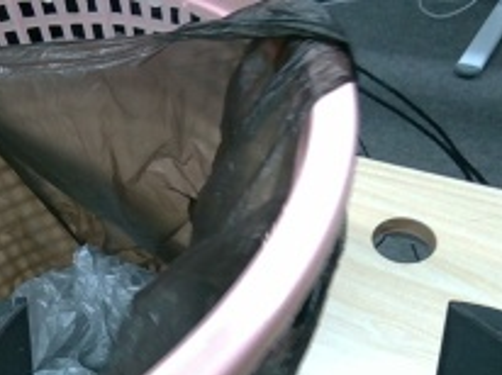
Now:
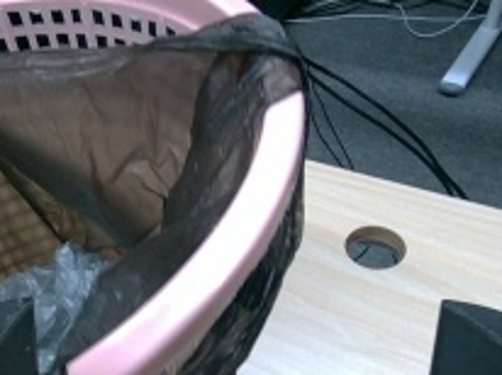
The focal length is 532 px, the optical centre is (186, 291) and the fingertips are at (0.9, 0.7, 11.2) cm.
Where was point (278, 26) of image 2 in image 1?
[320, 8]
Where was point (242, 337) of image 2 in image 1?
[288, 356]
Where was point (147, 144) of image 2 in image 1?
[172, 141]
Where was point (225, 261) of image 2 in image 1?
[281, 280]
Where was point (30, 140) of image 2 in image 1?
[46, 138]
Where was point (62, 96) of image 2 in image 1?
[80, 91]
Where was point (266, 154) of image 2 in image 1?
[318, 154]
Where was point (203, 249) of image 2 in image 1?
[254, 266]
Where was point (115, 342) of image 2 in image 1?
out of view
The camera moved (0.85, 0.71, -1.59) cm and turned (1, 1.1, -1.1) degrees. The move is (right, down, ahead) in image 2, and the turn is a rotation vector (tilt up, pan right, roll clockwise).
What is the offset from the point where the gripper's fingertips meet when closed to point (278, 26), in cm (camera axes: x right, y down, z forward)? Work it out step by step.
Match in image 1: (320, 8)
Lens distortion: small
With the camera's turn undone = (320, 8) rotated by (-1, -1.1, 1.1) degrees = (313, 24)
Parallax in x = 313 − 278 = 35 px
Pixels from centre = 313 − 186 = 127 px
Depth = (focal length × move right − pixels from centre × move ahead) ÷ parallax = (532 × 0.85 − 127 × (-1.59)) ÷ 35 = (452.2 − (-201.93)) ÷ 35 = 654.13 ÷ 35 = 18.7 cm
Right of the camera = (x − centre x) × depth ÷ focal length = (278 − 186) × 18.7 ÷ 532 = 3.2 cm
Down from the camera = (y − centre y) × depth ÷ focal length = (26 − 291) × 18.7 ÷ 532 = -9.3 cm
From the fingertips = (right, down, depth) − fingertips = (3.2, -9.3, 18.7) − (0.9, 0.7, 11.2) = (2.3, -10.0, 7.5) cm
Between the fingers? no
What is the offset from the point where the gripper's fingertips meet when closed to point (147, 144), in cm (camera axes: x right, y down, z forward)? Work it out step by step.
Match in image 1: (172, 141)
Lens distortion: small
With the camera's turn undone = (172, 141) rotated by (-1, -1.1, 1.1) degrees = (165, 151)
Parallax in x = 165 − 147 = 18 px
Pixels from centre = 165 − 186 = -21 px
Depth = (focal length × move right − pixels from centre × move ahead) ÷ parallax = (532 × 0.85 − (-21) × (-1.59)) ÷ 18 = (452.2 − 33.39) ÷ 18 = 418.81 ÷ 18 = 23.3 cm
Right of the camera = (x − centre x) × depth ÷ focal length = (147 − 186) × 23.3 ÷ 532 = -1.7 cm
Down from the camera = (y − centre y) × depth ÷ focal length = (144 − 291) × 23.3 ÷ 532 = -6.4 cm
From the fingertips = (right, down, depth) − fingertips = (-1.7, -6.4, 23.3) − (0.9, 0.7, 11.2) = (-2.6, -7.1, 12.1) cm
Between the fingers? no
